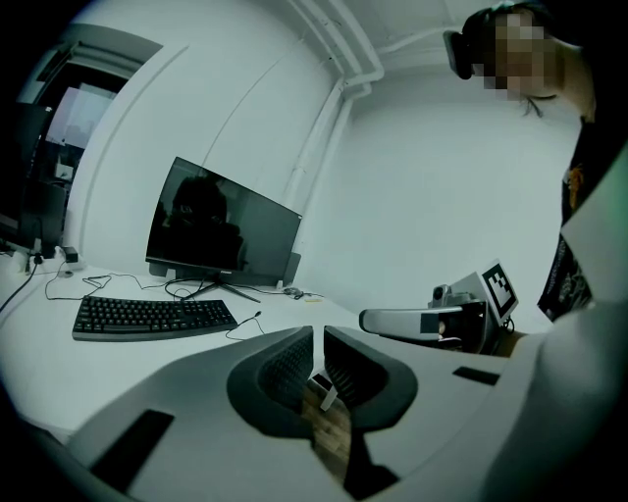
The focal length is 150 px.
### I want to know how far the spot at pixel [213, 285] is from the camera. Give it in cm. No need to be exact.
58

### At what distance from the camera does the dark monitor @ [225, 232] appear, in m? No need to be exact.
0.53

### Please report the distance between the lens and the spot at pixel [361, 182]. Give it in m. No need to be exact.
1.10

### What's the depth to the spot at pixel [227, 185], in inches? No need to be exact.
19

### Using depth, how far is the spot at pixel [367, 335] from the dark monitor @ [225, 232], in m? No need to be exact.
0.61

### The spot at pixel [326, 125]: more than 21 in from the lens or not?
yes

